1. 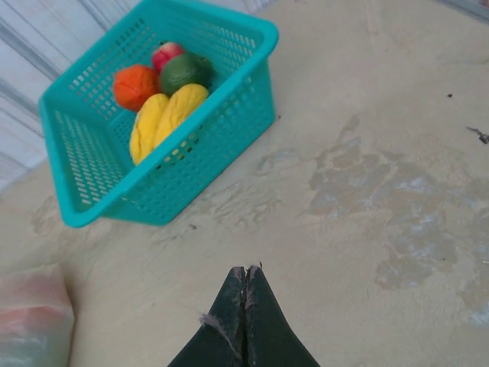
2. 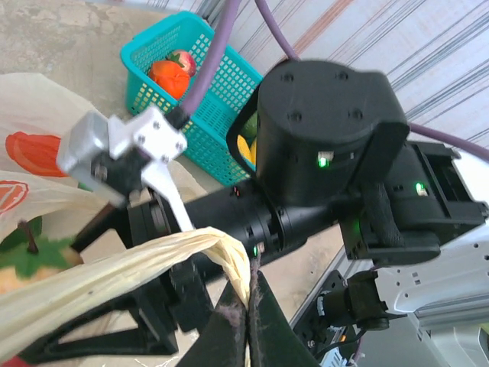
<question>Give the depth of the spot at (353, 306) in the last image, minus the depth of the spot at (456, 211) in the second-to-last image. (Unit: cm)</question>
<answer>26.4</answer>
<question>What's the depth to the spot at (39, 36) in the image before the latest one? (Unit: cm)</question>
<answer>48.5</answer>
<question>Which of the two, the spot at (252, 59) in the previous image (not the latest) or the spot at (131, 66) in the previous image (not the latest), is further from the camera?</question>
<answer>spot at (131, 66) in the previous image (not the latest)</answer>
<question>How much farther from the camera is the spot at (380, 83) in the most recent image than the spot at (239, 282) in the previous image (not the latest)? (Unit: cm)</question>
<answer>5.7</answer>
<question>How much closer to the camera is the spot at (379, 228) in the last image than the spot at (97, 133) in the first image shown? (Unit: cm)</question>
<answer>31.9</answer>
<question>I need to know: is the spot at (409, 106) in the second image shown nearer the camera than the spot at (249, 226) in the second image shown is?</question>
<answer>No.</answer>
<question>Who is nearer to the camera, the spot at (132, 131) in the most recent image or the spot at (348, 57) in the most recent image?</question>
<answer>spot at (132, 131) in the most recent image</answer>
